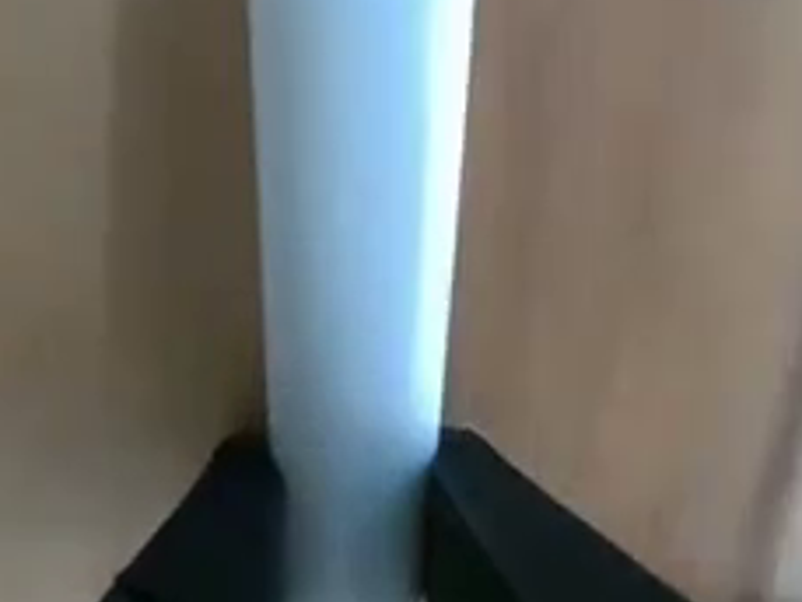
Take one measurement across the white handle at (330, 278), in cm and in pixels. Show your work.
True span ≈ 1.5 cm
Opposite edges: (264, 278), (450, 278)
Span in pixels = 450 − 264 = 186 px
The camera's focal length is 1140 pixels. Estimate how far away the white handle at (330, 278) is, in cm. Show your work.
Depth = focal length × true span ÷ span in pixels = 1140 × 1.5 ÷ 186 = 9.2 cm
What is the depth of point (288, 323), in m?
0.09
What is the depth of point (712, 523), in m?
0.12
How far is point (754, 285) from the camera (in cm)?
10.9
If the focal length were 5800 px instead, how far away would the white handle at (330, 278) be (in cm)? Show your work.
Depth = focal length × true span ÷ span in pixels = 5800 × 1.5 ÷ 186 = 46.8 cm
